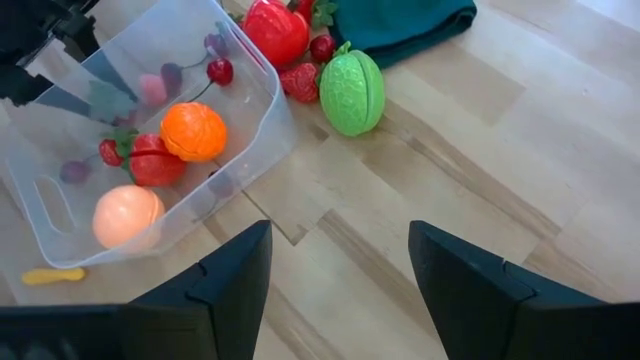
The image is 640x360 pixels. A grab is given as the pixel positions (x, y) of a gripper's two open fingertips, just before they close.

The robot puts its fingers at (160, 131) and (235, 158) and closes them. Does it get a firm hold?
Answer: No

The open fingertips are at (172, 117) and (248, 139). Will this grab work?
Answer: Yes

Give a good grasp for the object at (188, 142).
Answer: [[179, 171], [228, 107]]

